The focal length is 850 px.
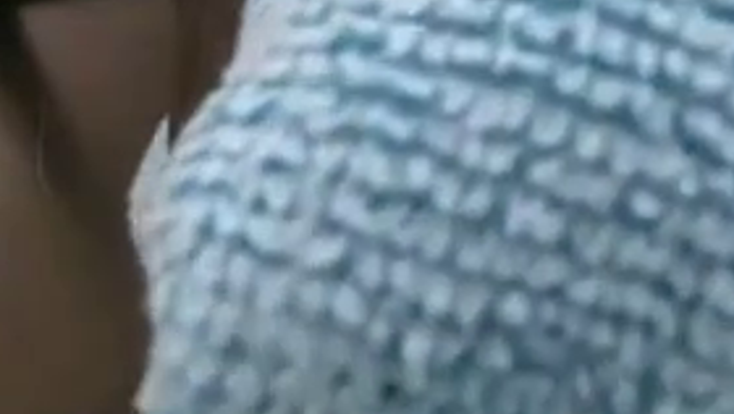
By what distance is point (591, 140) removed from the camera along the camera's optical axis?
4.8 centimetres

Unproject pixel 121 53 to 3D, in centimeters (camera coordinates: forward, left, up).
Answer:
(63.6, 17.7, 11.3)

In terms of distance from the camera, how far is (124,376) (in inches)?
18.06

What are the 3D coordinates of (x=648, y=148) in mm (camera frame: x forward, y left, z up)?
(47, -16, 3)

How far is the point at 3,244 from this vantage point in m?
0.531

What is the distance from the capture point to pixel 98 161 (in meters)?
0.565

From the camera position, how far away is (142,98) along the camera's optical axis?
599 mm

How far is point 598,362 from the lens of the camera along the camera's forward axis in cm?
4.8

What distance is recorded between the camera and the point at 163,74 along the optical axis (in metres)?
0.613

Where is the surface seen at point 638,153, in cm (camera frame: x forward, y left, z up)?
(4.7, -1.6, 0.3)

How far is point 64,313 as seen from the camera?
0.492m

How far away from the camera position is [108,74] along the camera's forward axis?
622 mm
